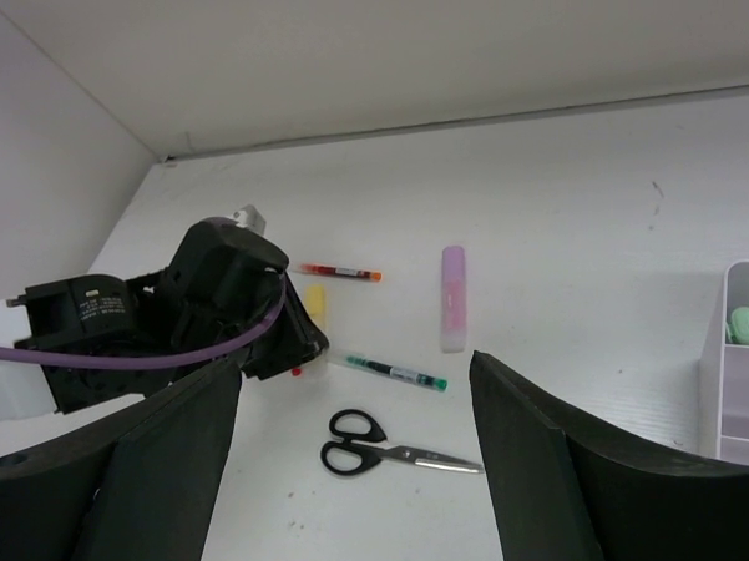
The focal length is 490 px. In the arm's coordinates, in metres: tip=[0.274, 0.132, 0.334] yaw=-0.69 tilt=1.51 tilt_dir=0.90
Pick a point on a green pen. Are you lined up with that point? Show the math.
Green pen: pixel (353, 360)
Spot straight below the gripper: (519, 544)
Offset right in the picture ≈ -0.139 m
Offset up in the picture ≈ 0.187 m
Picture right, in the arm's axes = (cos(yaw), sin(yaw)) = (cos(-0.69), sin(-0.69)) = (0.771, -0.637)
Picture up, in the arm's axes = (-sin(yaw), cos(yaw)) = (0.637, 0.771)
Move = offset right × picture right + offset up × picture up = -0.139 × (0.771, -0.637) + 0.187 × (0.637, 0.771) = (0.012, 0.233) m
Goal = tip + move = (0.274, 0.132) + (0.012, 0.233) = (0.286, 0.365) m
Distance to move = √(0.012² + 0.233²) = 0.233 m
Lined up (within 0.02 m)? 0.233 ≥ 0.02, so no
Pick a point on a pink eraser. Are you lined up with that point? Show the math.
Pink eraser: pixel (453, 261)
Spot straight below the gripper: (519, 544)
Offset right in the picture ≈ -0.017 m
Offset up in the picture ≈ 0.274 m
Picture right, in the arm's axes = (cos(yaw), sin(yaw)) = (cos(-0.69), sin(-0.69)) = (0.771, -0.637)
Picture up, in the arm's axes = (-sin(yaw), cos(yaw)) = (0.637, 0.771)
Move = offset right × picture right + offset up × picture up = -0.017 × (0.771, -0.637) + 0.274 × (0.637, 0.771) = (0.161, 0.222) m
Goal = tip + move = (0.274, 0.132) + (0.161, 0.222) = (0.435, 0.354) m
Distance to move = √(0.161² + 0.222²) = 0.274 m
Lined up (within 0.02 m)? 0.274 ≥ 0.02, so no
